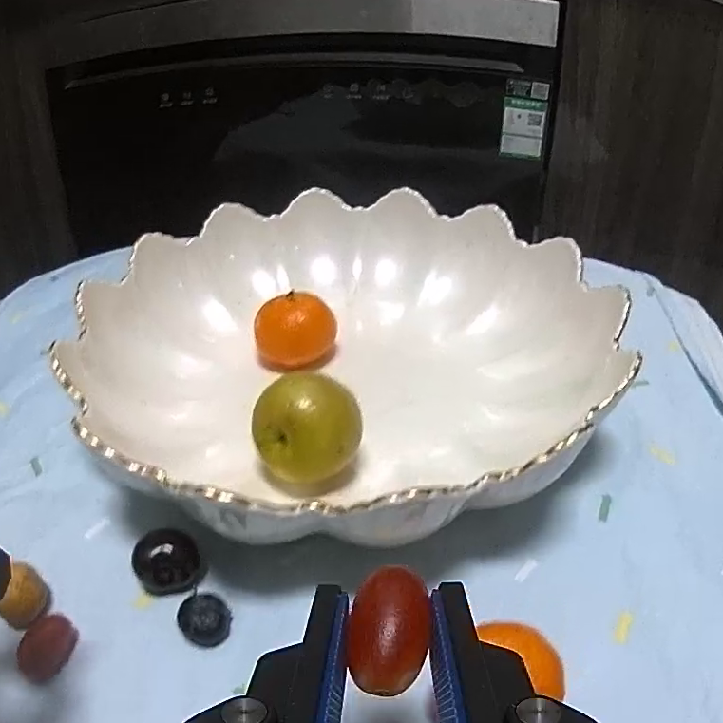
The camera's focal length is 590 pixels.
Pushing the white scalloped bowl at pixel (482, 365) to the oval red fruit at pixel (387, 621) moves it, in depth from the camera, closer
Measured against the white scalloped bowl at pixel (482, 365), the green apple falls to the left in the image.
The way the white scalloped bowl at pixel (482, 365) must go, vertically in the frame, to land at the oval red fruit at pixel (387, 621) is down.
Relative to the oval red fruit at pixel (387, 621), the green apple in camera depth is farther.
